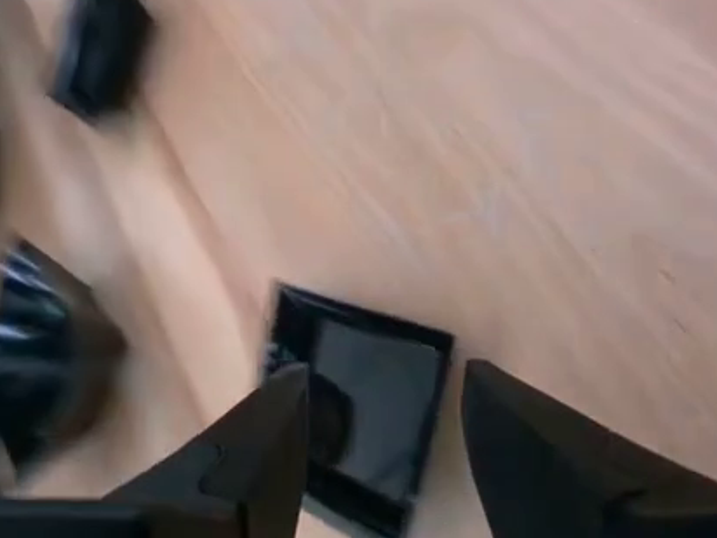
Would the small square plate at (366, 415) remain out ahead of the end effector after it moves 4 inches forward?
no
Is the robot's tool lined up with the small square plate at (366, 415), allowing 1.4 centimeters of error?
no
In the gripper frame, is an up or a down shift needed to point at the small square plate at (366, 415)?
down
